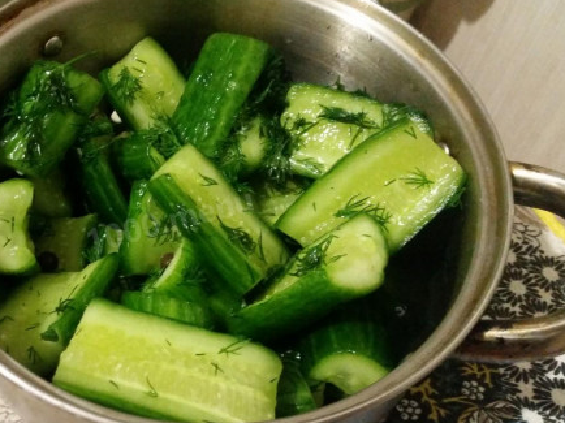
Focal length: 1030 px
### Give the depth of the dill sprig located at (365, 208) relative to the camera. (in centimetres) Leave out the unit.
37.6

